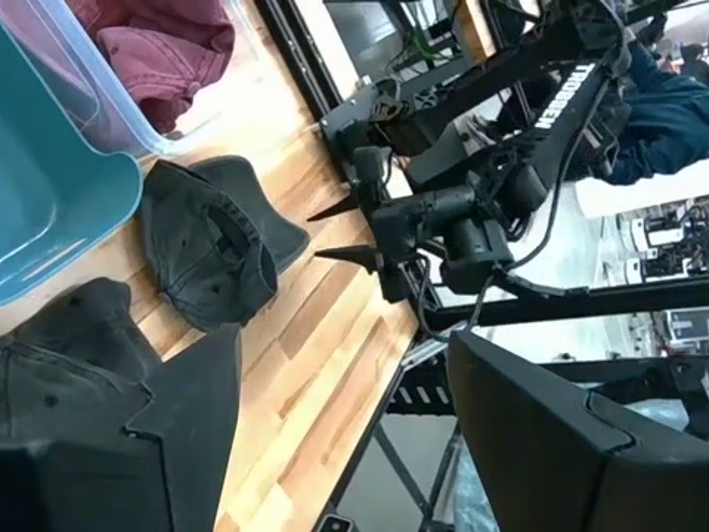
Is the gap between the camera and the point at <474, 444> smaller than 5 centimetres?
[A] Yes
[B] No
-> [B] No
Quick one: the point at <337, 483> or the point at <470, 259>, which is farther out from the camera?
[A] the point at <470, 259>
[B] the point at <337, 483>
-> [B] the point at <337, 483>
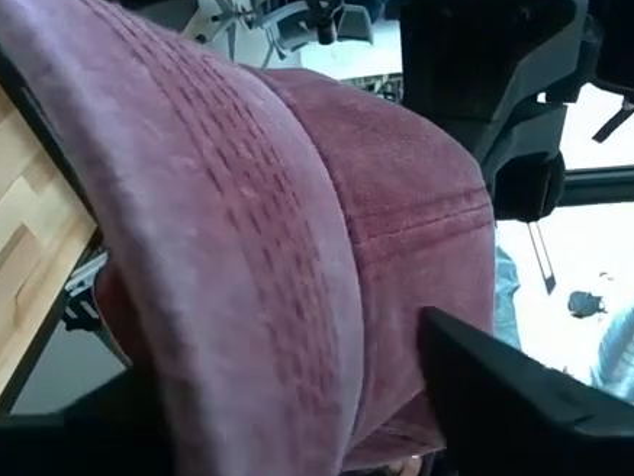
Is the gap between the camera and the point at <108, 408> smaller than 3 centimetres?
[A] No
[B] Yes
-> [A] No
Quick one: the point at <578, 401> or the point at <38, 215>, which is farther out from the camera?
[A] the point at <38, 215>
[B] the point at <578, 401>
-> [A] the point at <38, 215>
